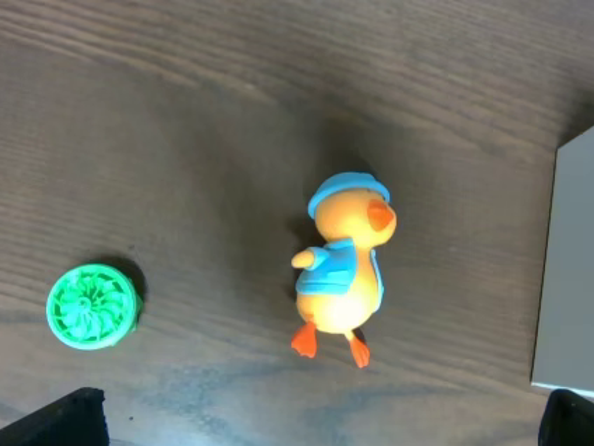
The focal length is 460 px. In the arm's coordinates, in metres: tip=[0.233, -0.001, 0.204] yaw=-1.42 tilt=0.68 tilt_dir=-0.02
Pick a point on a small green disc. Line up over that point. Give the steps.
Small green disc: pixel (94, 305)
Going straight down, the gripper lands at: (271, 372)
Gap right in the picture ≈ -0.109 m
Gap up in the picture ≈ 0.040 m
Picture right, in the arm's axes = (cos(yaw), sin(yaw)) = (cos(-1.42), sin(-1.42)) = (0.150, -0.989)
Picture up, in the arm's axes = (-sin(yaw), cos(yaw)) = (0.989, 0.150)
Move = gap right × picture right + gap up × picture up = -0.109 × (0.150, -0.989) + 0.040 × (0.989, 0.150) = (0.023, 0.114) m
New position = tip + move = (0.233, -0.001) + (0.023, 0.114) = (0.256, 0.113) m
Length of the move = √(0.023² + 0.114²) = 0.116 m
Lined up to begin with (within 0.02 m)? 0.116 ≥ 0.02, so no
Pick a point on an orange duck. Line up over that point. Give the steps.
Orange duck: pixel (342, 267)
Going straight down, the gripper lands at: (271, 372)
Gap right in the picture ≈ 0.039 m
Gap up in the picture ≈ 0.063 m
Picture right, in the arm's axes = (cos(yaw), sin(yaw)) = (cos(-1.42), sin(-1.42)) = (0.150, -0.989)
Picture up, in the arm's axes = (-sin(yaw), cos(yaw)) = (0.989, 0.150)
Move = gap right × picture right + gap up × picture up = 0.039 × (0.150, -0.989) + 0.063 × (0.989, 0.150) = (0.068, -0.029) m
New position = tip + move = (0.233, -0.001) + (0.068, -0.029) = (0.301, -0.030) m
Length of the move = √(0.068² + (-0.029)²) = 0.074 m
Lined up to begin with (within 0.02 m)? 0.074 ≥ 0.02, so no
